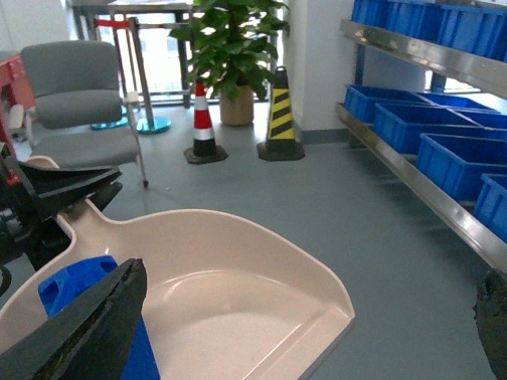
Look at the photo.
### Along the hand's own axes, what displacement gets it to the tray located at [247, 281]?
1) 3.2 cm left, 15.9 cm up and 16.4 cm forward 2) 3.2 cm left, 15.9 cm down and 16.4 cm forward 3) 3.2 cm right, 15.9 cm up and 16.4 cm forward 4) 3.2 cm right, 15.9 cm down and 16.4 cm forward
2) 3.2 cm left, 15.9 cm down and 16.4 cm forward

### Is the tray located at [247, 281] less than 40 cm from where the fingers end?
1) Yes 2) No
1) Yes

